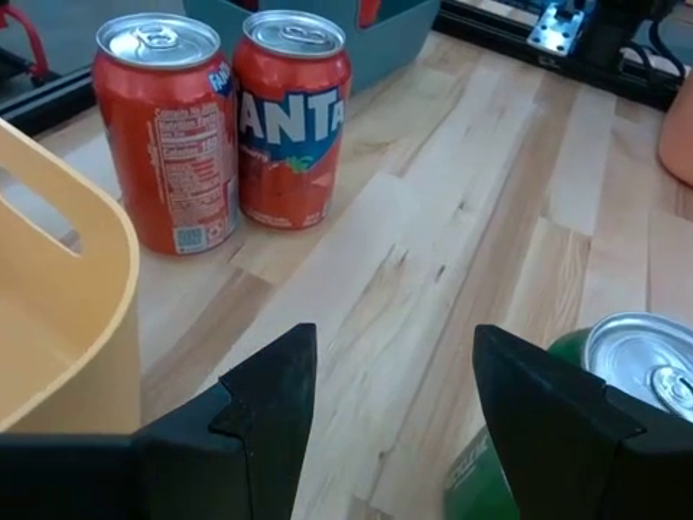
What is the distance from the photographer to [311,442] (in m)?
0.23

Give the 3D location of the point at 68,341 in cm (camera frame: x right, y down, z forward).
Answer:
(-13.9, 4.1, 23.3)

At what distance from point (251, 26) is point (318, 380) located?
189 millimetres

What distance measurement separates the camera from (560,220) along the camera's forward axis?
0.38 metres

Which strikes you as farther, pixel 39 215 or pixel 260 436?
pixel 39 215

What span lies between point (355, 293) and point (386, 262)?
0.120ft

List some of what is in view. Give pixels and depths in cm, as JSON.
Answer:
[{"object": "green can", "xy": [672, 383], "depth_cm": 12.8}]

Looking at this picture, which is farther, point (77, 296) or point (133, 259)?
point (77, 296)

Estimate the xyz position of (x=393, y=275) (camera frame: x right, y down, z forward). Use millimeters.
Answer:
(31, 10, 309)

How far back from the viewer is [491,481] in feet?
0.56

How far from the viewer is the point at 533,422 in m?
0.08

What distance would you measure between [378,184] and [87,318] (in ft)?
0.77

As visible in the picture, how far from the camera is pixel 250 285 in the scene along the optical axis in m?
0.29

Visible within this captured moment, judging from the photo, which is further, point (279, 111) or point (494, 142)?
point (494, 142)

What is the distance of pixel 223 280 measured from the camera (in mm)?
286

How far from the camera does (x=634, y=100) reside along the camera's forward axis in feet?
1.80

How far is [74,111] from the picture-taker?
1.232ft

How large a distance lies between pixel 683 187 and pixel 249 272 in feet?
1.36
